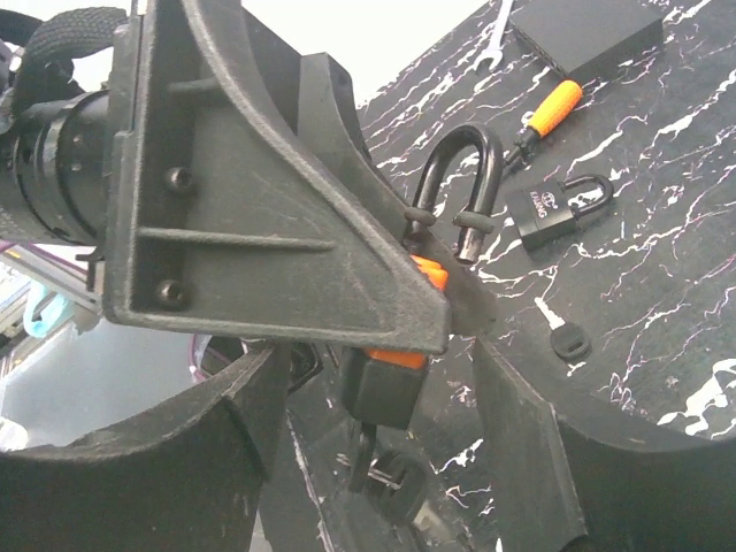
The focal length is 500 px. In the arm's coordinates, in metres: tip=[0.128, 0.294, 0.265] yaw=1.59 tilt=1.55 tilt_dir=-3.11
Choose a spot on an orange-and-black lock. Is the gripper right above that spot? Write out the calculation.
Orange-and-black lock: pixel (385, 374)
Where the gripper would land: (362, 340)
Offset right in the picture ≈ 0.014 m
Offset up in the picture ≈ -0.020 m
Picture right, in the arm's axes = (cos(yaw), sin(yaw)) = (cos(1.59), sin(1.59)) = (-0.019, 1.000)
Picture up, in the arm's axes = (-sin(yaw), cos(yaw)) = (-1.000, -0.019)
Move = offset right · picture right + offset up · picture up = 0.014 · (-0.019, 1.000) + (-0.020) · (-1.000, -0.019) = (0.020, 0.014) m
Goal = tip + move = (0.128, 0.294) + (0.020, 0.014) = (0.148, 0.308) m
Distance to move = √(0.020² + 0.014²) = 0.024 m
Lined up (within 0.02 m)? 0.024 ≥ 0.02, so no
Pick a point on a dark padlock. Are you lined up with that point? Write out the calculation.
Dark padlock: pixel (544, 215)
Where the gripper would land: (362, 340)
Offset right in the picture ≈ 0.051 m
Offset up in the picture ≈ 0.228 m
Picture right, in the arm's axes = (cos(yaw), sin(yaw)) = (cos(1.59), sin(1.59)) = (-0.019, 1.000)
Picture up, in the arm's axes = (-sin(yaw), cos(yaw)) = (-1.000, -0.019)
Move = offset right · picture right + offset up · picture up = 0.051 · (-0.019, 1.000) + 0.228 · (-1.000, -0.019) = (-0.229, 0.047) m
Goal = tip + move = (0.128, 0.294) + (-0.229, 0.047) = (-0.101, 0.341) m
Distance to move = √((-0.229)² + 0.047²) = 0.234 m
Lined up (within 0.02 m)? 0.234 ≥ 0.02, so no
